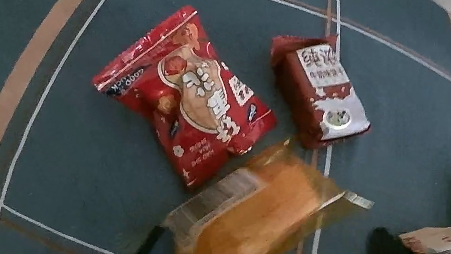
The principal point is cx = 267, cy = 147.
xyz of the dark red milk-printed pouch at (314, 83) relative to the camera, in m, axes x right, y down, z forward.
(0.029, -0.045, 0.172)
